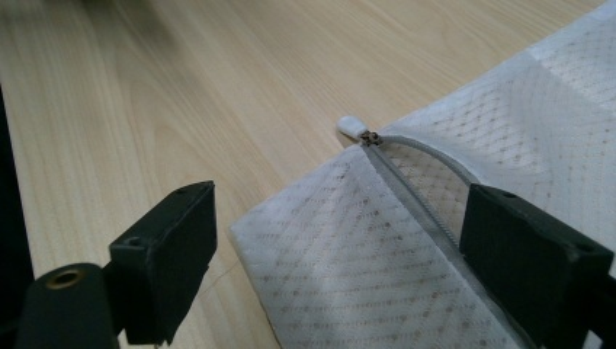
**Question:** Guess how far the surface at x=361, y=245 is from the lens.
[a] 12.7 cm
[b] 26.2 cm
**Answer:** a

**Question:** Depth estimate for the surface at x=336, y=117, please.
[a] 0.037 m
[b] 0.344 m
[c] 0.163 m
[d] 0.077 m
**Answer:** c

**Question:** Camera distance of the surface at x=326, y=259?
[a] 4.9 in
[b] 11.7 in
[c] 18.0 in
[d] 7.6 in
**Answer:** a

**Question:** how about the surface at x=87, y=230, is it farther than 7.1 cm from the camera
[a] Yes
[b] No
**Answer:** a

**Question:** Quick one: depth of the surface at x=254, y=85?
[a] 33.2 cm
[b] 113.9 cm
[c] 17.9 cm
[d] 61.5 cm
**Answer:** c

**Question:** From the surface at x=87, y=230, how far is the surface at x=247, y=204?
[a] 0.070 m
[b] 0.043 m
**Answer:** a

